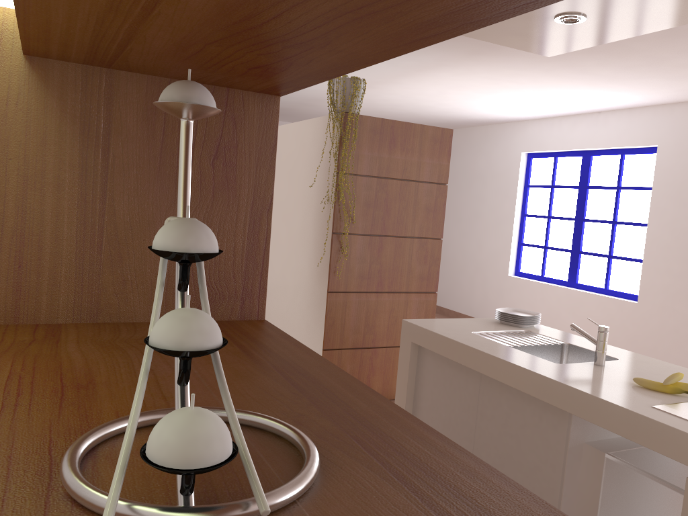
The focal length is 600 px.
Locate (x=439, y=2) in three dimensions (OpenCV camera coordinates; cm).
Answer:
(5, -14, 33)

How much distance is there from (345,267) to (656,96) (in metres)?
3.09

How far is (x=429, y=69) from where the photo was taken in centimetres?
467

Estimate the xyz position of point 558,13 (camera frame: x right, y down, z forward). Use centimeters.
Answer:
(99, -113, 275)

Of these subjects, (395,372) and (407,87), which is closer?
(395,372)

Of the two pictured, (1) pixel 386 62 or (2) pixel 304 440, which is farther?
(1) pixel 386 62

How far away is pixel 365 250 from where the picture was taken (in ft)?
13.5

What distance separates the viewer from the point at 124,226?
2.08ft

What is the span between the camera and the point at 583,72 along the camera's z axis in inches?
173

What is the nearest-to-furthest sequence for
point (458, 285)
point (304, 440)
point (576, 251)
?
point (304, 440) → point (576, 251) → point (458, 285)

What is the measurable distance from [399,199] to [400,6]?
3864mm

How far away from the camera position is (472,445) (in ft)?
9.15

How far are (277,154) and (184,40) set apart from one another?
4586 millimetres

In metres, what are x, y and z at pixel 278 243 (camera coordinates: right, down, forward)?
(-0.54, -0.12, 4.91)

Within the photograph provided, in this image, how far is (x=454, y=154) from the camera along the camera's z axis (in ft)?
26.1

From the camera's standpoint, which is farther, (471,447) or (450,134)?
(450,134)

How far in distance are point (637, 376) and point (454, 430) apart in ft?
2.91

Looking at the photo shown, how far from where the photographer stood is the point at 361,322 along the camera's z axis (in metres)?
4.17

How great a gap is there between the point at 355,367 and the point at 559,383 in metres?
2.07

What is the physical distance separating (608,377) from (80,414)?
240cm

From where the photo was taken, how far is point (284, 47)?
18.3 inches

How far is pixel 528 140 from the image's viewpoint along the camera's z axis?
22.2 ft

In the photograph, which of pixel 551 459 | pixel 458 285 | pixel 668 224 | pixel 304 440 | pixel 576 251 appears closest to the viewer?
pixel 304 440
